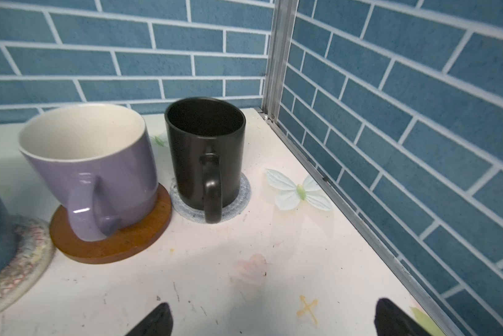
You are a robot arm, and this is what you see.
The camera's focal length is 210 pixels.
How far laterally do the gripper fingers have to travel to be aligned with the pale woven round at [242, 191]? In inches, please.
1.5 in to the left, approximately.

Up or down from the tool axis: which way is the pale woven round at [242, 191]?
It's down.

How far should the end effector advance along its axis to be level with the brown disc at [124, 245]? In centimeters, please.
9.8 cm.

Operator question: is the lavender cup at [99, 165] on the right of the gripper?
No

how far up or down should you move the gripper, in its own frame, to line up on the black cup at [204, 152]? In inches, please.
The up/down offset of the black cup at [204, 152] from the tool axis, in the end effector's frame, is 1.2 in up.

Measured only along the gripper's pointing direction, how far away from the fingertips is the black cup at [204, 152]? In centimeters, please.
It's 13.1 cm.

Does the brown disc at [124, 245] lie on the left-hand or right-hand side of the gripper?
Going by the photo, left.

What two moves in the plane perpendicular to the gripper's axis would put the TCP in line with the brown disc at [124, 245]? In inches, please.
It's 5.7 in to the left and 1.9 in down.

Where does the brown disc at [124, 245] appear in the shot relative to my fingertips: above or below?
The brown disc at [124, 245] appears above the fingertips in the shot.

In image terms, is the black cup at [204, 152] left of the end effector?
Yes

